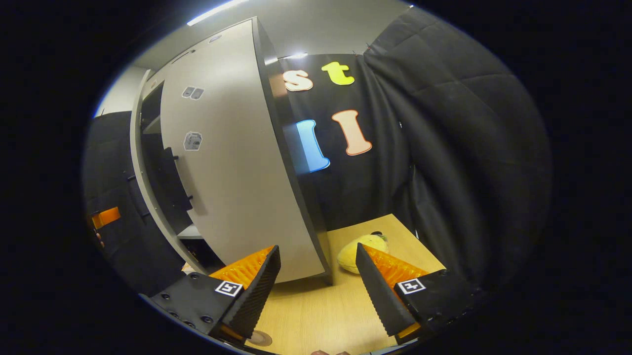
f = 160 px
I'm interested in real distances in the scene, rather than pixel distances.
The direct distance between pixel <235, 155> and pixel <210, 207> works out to 13.4 centimeters.
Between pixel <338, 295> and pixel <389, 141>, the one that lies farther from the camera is pixel <389, 141>.
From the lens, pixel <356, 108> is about 91.2 centimeters away.
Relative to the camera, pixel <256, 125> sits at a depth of 24.9 centimeters.
